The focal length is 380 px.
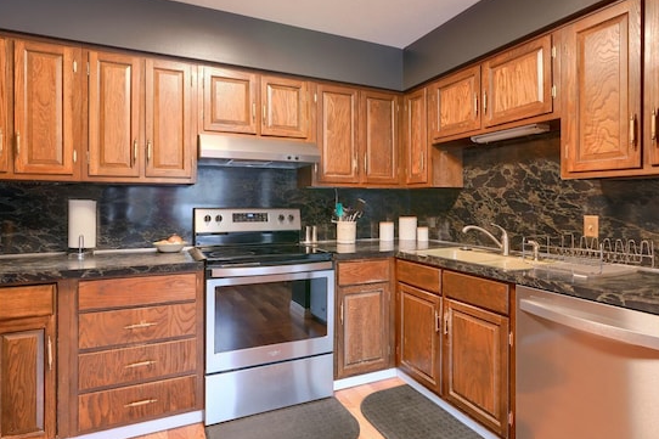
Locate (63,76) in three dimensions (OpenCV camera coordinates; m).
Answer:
(-1.46, -0.79, 2.00)

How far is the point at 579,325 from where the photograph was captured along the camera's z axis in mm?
1497

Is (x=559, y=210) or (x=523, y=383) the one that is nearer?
(x=523, y=383)

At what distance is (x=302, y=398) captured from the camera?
2.34m

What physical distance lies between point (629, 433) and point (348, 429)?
125 cm

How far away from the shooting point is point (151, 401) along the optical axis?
2.01 meters

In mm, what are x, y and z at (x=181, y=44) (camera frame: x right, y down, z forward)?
(-897, -1062, 2220)

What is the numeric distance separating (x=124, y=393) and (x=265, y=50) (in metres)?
2.17

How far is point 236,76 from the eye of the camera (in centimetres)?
242

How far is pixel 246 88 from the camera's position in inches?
96.7

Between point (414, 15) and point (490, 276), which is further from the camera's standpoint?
point (414, 15)

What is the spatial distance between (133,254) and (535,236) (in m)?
2.48

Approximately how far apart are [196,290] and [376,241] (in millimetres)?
1573

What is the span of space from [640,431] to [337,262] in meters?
1.57

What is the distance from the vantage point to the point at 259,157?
2402mm

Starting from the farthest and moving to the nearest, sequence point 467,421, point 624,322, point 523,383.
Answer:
point 467,421
point 523,383
point 624,322

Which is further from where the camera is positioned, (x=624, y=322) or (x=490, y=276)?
(x=490, y=276)

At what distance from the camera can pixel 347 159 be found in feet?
9.21

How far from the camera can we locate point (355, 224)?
2968 millimetres

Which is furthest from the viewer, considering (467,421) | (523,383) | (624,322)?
(467,421)

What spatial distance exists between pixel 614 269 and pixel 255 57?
232 cm

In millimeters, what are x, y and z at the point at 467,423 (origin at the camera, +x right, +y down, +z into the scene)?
(758, 1123, 2143)

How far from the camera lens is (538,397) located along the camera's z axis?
5.60 ft
